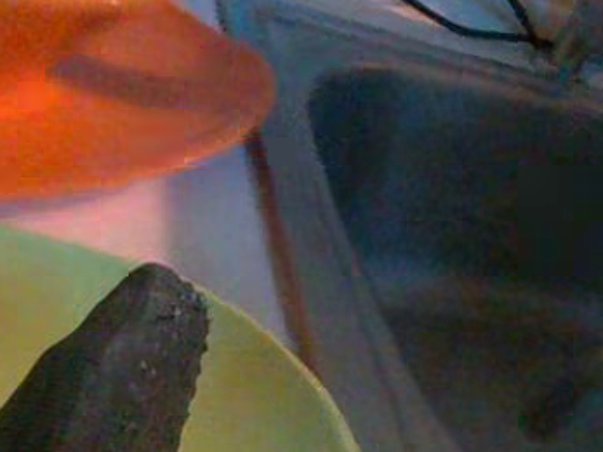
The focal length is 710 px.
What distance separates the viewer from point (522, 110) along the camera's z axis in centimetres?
45.9

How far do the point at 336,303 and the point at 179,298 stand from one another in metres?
0.131

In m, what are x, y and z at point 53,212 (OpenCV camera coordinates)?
(-0.072, -0.004, 0.213)

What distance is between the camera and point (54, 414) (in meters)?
0.067

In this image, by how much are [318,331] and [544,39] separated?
38.9cm

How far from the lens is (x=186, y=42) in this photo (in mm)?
309

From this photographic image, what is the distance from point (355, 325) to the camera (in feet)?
0.707

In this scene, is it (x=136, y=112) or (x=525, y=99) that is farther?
(x=525, y=99)

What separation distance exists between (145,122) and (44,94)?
34 mm

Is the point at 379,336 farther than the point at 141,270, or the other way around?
the point at 379,336

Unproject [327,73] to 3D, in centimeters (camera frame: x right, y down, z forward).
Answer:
(1.4, -7.9, 37.4)

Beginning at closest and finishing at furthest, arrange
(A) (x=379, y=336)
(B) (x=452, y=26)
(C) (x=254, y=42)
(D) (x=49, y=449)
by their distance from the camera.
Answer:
(D) (x=49, y=449), (A) (x=379, y=336), (C) (x=254, y=42), (B) (x=452, y=26)

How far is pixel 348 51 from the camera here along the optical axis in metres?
0.404

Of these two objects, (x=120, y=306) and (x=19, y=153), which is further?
(x=19, y=153)

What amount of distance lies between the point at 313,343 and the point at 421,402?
0.035m

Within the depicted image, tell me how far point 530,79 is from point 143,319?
1.441 ft

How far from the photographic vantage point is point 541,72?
0.481 m

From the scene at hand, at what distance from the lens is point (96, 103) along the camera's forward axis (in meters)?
0.256

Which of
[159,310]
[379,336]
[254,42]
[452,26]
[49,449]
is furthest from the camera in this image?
[452,26]

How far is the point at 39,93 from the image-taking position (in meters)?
0.250

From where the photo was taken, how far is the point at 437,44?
45.6 centimetres

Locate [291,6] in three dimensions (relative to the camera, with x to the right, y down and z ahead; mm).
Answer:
(-5, -125, 411)
